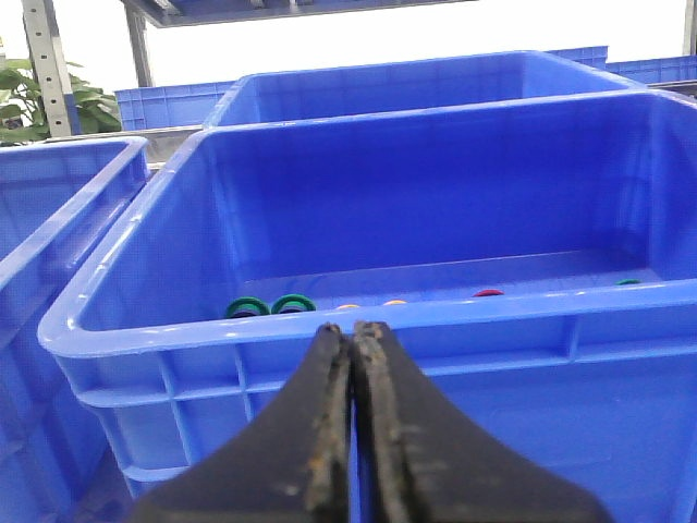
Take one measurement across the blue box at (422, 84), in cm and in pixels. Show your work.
True size ~ 43.7 cm
Edges: (219, 102), (596, 69)
Size in pixels = sqrt((596 - 219)**2 + (102 - 69)**2) = 378 px
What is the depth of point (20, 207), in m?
0.50
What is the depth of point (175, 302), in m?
0.35
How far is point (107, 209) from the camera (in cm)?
37.5
